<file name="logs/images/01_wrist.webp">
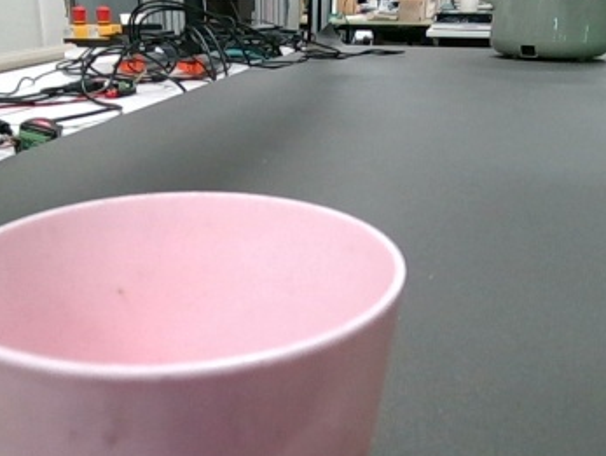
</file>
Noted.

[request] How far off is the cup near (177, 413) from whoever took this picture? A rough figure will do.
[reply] 0.08 metres
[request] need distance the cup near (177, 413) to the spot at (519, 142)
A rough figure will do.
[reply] 0.58 metres
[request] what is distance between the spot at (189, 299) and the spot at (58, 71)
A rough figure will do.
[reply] 1.20 metres
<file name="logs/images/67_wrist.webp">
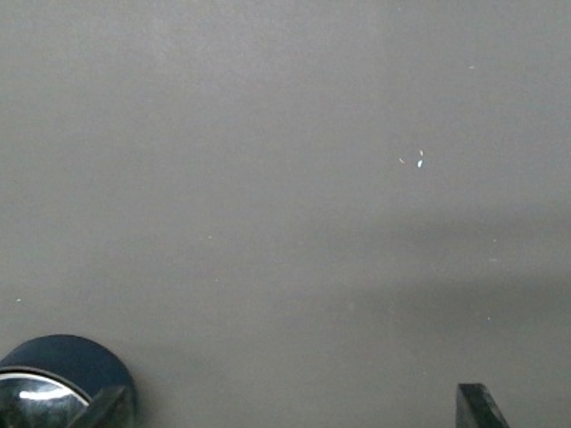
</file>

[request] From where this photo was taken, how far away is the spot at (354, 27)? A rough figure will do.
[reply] 0.52 metres
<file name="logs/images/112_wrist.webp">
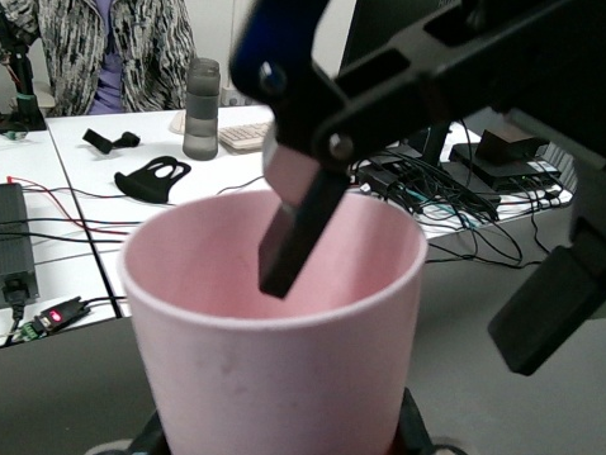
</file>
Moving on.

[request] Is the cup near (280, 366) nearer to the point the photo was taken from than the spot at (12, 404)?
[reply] yes
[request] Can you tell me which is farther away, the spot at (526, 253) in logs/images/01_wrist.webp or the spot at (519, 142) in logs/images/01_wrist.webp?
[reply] the spot at (519, 142) in logs/images/01_wrist.webp
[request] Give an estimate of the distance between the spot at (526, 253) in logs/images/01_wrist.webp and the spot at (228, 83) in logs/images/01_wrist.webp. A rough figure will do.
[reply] 0.74 metres
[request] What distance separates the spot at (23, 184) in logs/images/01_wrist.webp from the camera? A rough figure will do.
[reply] 0.47 metres
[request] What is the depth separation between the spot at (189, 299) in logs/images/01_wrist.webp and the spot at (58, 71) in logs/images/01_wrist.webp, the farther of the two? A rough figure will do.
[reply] 1.08 metres
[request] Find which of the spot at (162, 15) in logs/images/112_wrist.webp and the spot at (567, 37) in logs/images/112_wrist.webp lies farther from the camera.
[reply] the spot at (162, 15) in logs/images/112_wrist.webp
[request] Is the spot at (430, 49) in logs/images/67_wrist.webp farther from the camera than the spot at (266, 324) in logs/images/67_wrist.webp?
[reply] no
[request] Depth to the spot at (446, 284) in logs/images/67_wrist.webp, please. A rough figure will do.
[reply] 0.56 metres
